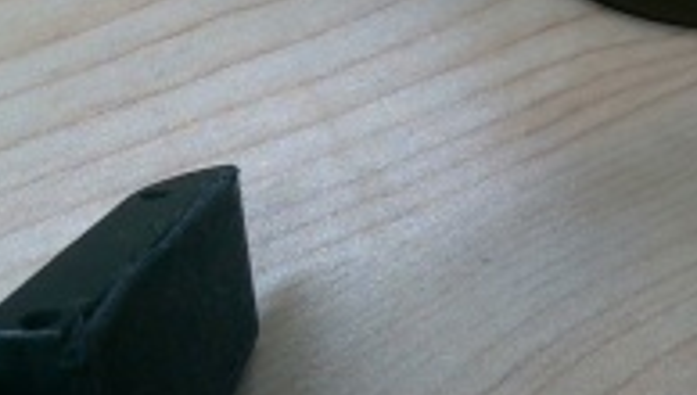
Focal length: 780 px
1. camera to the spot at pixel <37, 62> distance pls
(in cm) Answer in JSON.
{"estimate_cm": 13.0}
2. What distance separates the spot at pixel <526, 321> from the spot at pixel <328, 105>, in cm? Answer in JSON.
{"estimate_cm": 4.3}
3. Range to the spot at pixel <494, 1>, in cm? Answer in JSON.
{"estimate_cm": 12.2}
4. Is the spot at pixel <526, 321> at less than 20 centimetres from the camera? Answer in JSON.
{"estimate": true}
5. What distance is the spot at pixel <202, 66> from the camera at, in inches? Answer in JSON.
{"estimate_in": 4.9}
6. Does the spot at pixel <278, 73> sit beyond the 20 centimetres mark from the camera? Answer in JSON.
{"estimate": false}
